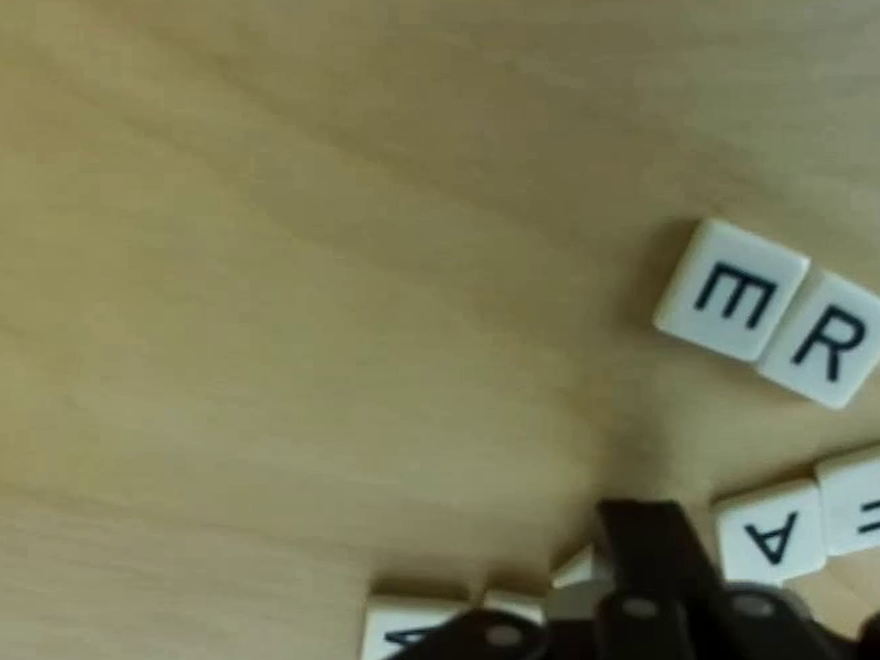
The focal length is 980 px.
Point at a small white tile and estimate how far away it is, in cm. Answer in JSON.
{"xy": [839, 331], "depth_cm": 15.6}
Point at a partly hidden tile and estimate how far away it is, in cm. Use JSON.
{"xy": [400, 611], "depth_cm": 17.4}
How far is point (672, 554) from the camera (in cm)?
14.7
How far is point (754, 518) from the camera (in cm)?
17.2
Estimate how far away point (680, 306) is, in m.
0.151
